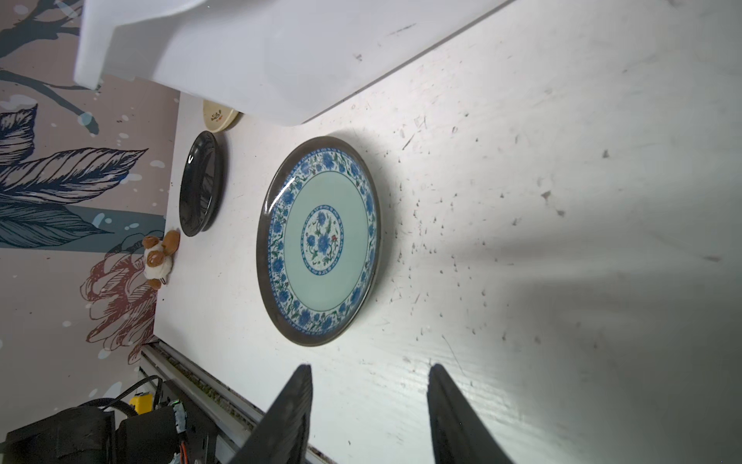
If you kept only the pixel columns with index below width / 2, would the black plate @ (202, 184) still be visible?
Answer: yes
Is the black plate @ (202, 184) farther from the right or left edge of the photo?
Answer: right
